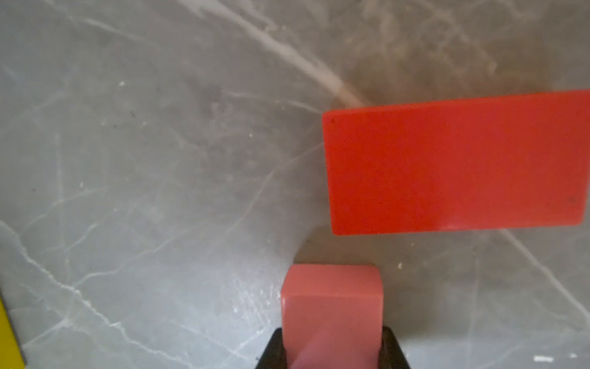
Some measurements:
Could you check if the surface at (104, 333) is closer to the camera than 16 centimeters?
yes

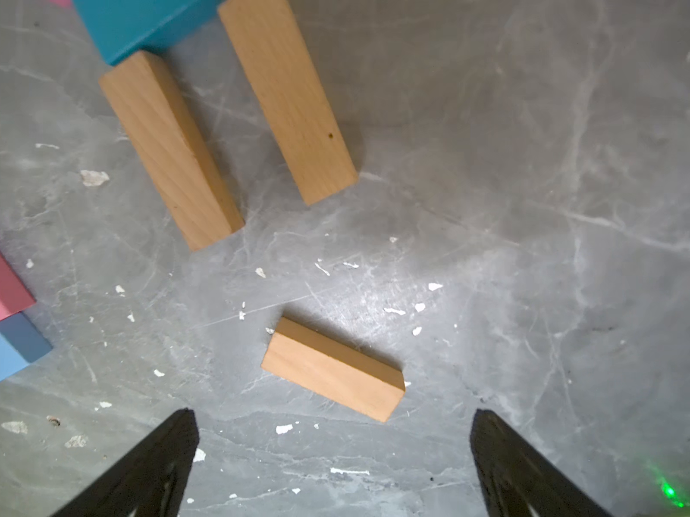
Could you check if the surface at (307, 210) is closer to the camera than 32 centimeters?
yes

